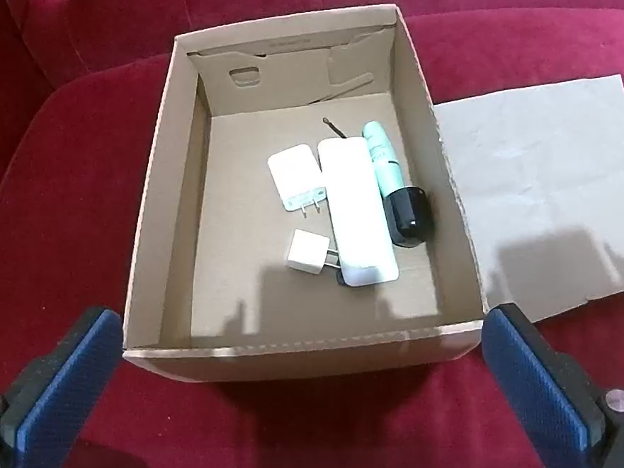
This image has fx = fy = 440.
**For someone facing the lens head-on, which arm, left or right, could reach the red seat cushion at column 406, row 459 without crossing their body?**
left

**A crop window starts centred on the image; to bring it closer to the box at column 217, row 306, should it slide left or right?**
left

